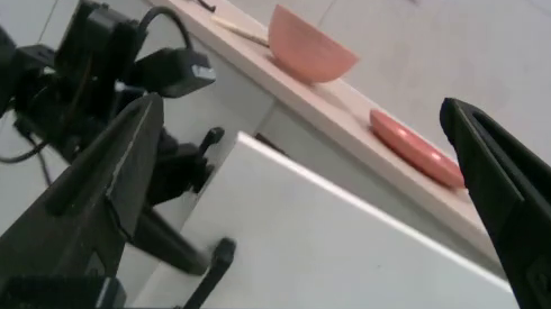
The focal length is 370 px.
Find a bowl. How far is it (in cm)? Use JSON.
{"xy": [313, 56], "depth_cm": 50.8}
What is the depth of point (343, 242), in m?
0.297
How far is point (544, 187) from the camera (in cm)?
8.5
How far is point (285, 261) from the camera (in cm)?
30.5
